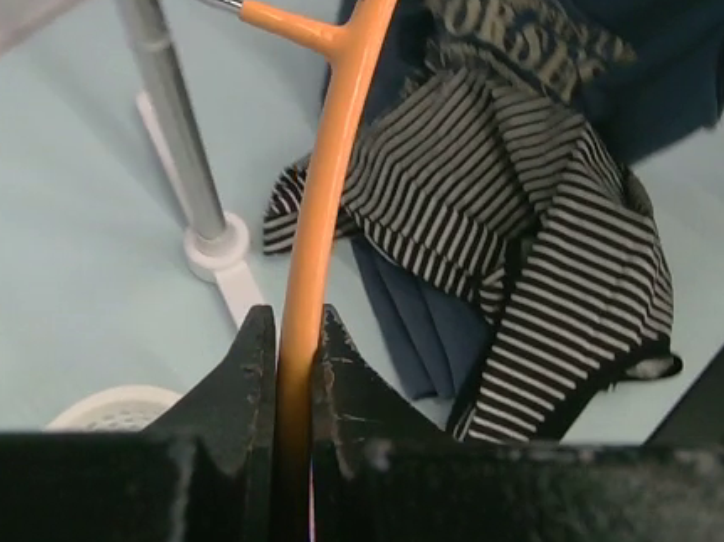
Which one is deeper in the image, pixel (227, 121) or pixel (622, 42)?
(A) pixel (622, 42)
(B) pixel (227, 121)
(B) pixel (227, 121)
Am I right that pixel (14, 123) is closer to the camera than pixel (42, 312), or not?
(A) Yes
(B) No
(B) No
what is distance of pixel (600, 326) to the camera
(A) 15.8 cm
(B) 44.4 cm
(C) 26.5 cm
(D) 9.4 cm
(B) 44.4 cm
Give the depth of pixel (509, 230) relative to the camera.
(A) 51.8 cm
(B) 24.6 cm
(A) 51.8 cm
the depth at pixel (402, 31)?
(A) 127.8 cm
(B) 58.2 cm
(B) 58.2 cm
